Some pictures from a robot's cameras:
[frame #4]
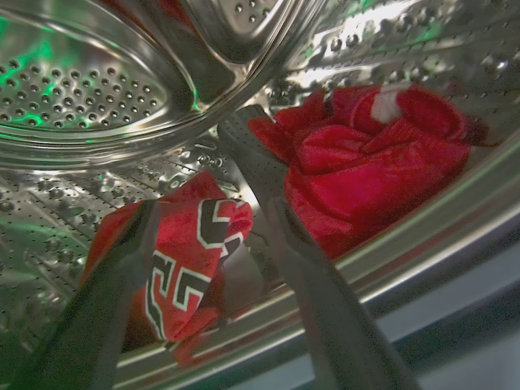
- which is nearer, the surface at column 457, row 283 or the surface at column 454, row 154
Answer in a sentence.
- That's the surface at column 457, row 283.
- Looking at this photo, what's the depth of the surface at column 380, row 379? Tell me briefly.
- About 0.055 meters from the camera.
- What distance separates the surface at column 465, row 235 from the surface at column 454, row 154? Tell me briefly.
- About 0.061 meters, straight-line.
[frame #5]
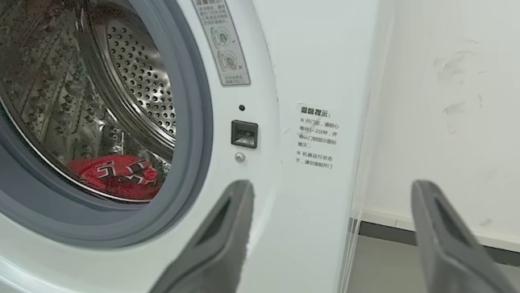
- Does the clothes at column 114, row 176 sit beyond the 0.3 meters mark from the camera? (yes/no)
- Yes.
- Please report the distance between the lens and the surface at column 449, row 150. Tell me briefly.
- Somewhere near 0.861 meters.
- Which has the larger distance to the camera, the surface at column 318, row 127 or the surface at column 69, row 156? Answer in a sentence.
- The surface at column 69, row 156 is further.
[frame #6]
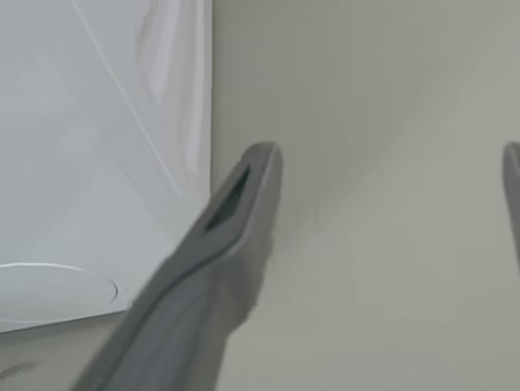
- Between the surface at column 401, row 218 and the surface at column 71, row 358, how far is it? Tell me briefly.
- 0.315 meters
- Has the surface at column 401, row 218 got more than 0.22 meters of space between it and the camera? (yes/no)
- Yes.
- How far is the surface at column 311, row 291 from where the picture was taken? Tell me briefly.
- Roughly 0.531 meters.
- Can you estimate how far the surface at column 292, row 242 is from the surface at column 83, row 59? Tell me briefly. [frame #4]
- 0.319 meters
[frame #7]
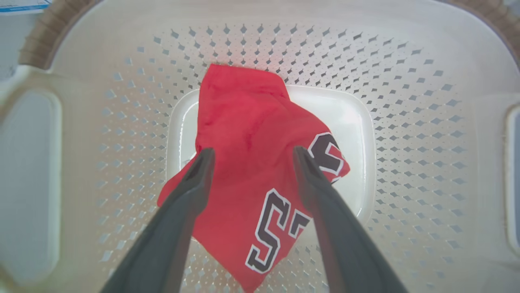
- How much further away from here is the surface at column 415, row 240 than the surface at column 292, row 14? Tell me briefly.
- Around 0.050 meters deeper.
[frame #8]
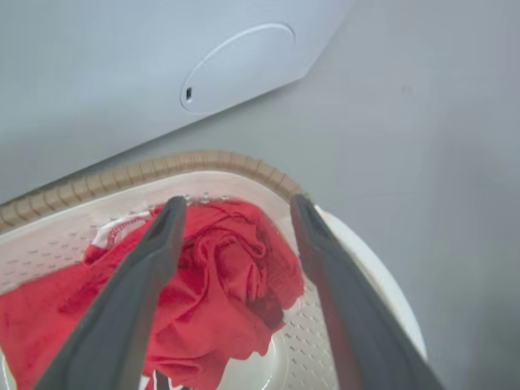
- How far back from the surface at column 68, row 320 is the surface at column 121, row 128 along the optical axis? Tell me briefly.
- Looks like 0.041 meters.
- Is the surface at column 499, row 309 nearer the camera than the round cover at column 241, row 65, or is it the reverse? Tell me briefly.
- The round cover at column 241, row 65, I think.
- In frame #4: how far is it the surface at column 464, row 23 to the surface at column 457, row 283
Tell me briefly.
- Roughly 0.228 meters in a straight line.
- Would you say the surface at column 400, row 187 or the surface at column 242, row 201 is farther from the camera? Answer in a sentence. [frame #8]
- That would be the surface at column 400, row 187.
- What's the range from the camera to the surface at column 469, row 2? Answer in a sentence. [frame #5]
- The depth is 0.741 meters.
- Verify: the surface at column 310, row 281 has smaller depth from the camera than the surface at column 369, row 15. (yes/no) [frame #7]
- No.
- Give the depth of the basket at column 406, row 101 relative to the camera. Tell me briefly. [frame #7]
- Close to 0.192 meters.
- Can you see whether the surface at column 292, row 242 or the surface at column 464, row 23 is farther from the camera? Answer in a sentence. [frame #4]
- That's the surface at column 464, row 23.
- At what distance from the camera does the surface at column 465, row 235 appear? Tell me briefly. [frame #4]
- 0.136 meters, roughly.
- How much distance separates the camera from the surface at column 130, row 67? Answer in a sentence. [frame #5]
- It's 0.835 meters away.
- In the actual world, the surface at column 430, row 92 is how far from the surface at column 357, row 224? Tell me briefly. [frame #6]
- About 0.196 meters apart.
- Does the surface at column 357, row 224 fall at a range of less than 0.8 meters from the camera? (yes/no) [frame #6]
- Yes.
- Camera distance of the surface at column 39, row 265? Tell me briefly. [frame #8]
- Around 0.177 meters.
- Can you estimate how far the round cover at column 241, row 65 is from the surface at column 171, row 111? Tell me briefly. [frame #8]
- Around 0.075 meters, point to point.
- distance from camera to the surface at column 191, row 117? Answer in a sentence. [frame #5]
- It's roughly 0.354 meters from the lens.
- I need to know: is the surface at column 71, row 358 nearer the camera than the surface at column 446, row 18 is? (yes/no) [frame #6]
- Yes.
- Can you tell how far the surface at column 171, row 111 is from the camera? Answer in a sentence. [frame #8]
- It's roughly 0.238 meters from the lens.
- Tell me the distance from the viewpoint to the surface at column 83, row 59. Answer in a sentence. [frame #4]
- The depth is 0.272 meters.
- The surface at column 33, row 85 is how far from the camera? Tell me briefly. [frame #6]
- Maybe 0.298 meters.
